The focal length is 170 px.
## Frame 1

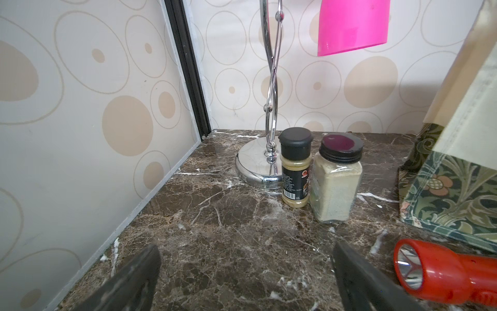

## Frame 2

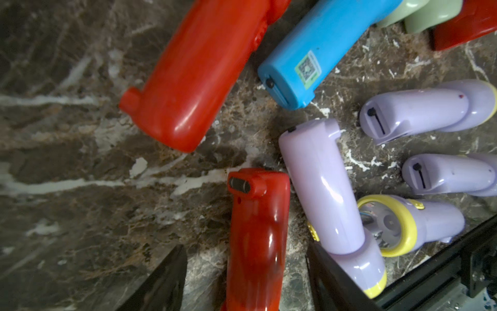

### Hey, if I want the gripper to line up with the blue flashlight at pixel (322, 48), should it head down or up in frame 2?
up

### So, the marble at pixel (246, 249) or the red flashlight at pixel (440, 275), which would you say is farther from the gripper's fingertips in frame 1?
red flashlight

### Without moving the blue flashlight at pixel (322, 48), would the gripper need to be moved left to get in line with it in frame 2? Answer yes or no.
No

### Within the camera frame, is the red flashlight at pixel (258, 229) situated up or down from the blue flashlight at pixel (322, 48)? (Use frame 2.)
down

